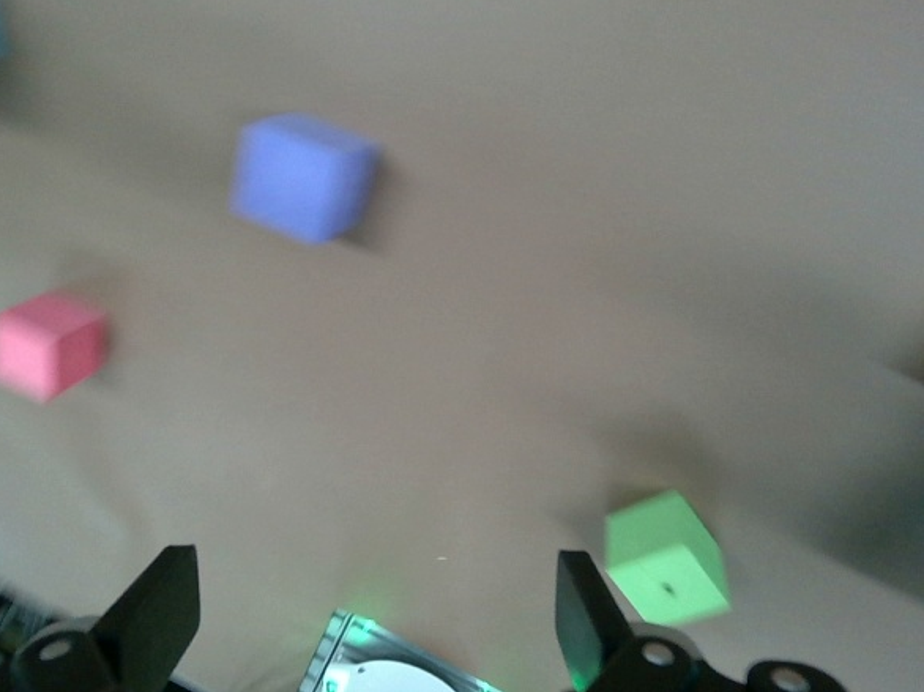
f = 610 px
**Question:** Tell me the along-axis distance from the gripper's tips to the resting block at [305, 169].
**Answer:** Around 23.1 cm forward.

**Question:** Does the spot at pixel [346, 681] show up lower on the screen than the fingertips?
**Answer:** Yes.

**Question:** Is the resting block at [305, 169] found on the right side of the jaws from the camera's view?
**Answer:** no

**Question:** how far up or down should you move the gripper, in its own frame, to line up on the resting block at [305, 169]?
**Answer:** The resting block at [305, 169] is 14.0 cm up.

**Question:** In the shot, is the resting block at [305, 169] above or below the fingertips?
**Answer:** In the shot, the resting block at [305, 169] is above the fingertips.

